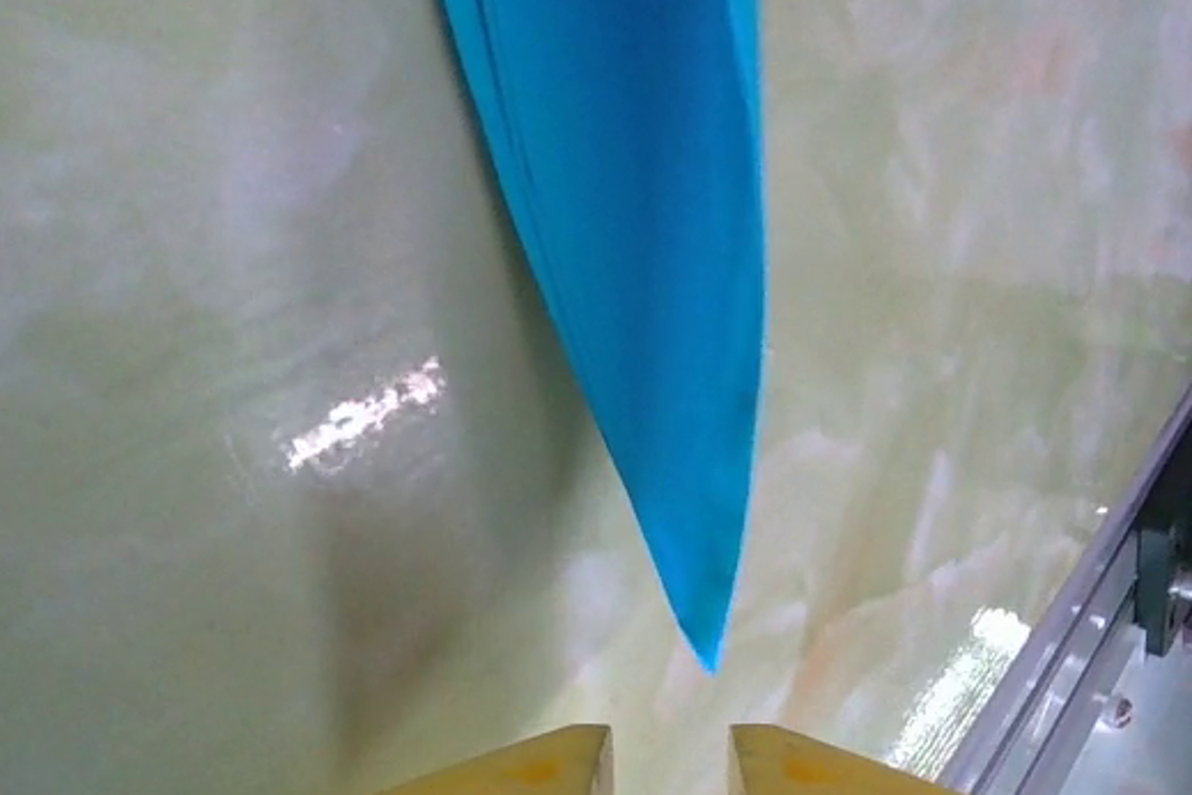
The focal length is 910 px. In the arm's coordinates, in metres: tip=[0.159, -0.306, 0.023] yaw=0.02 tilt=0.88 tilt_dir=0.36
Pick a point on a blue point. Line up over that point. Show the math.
Blue point: pixel (639, 224)
Going straight down, the gripper lands at: (577, 665)
Gap right in the picture ≈ -0.001 m
Gap up in the picture ≈ 0.050 m
Picture right, in the arm's axes = (cos(yaw), sin(yaw)) = (cos(0.02), sin(0.02)) = (1.000, 0.020)
Picture up, in the arm's axes = (-sin(yaw), cos(yaw)) = (-0.020, 1.000)
Move = gap right · picture right + gap up · picture up = -0.001 · (1.000, 0.020) + 0.050 · (-0.020, 1.000) = (-0.002, 0.050) m
New position = tip + move = (0.159, -0.306) + (-0.002, 0.050) = (0.157, -0.256) m
Distance to move = √((-0.002)² + 0.050²) = 0.050 m
Lined up to begin with (within 0.02 m)? 0.050 ≥ 0.02, so no
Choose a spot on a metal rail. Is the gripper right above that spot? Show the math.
Metal rail: pixel (1098, 570)
Going straight down, the gripper lands at: (577, 665)
Gap right in the picture ≈ 0.211 m
Gap up in the picture ≈ -0.055 m, ignoring height (the point only appears above the landing spot because of the viewpoint)
Picture right, in the arm's axes = (cos(yaw), sin(yaw)) = (cos(0.02), sin(0.02)) = (1.000, 0.020)
Picture up, in the arm's axes = (-sin(yaw), cos(yaw)) = (-0.020, 1.000)
Move = gap right · picture right + gap up · picture up = 0.211 · (1.000, 0.020) + (-0.055) · (-0.020, 1.000) = (0.212, -0.051) m
New position = tip + move = (0.159, -0.306) + (0.212, -0.051) = (0.371, -0.357) m
Distance to move = √(0.212² + (-0.051)²) = 0.218 m
Lined up (within 0.02 m)? 0.218 ≥ 0.02, so no
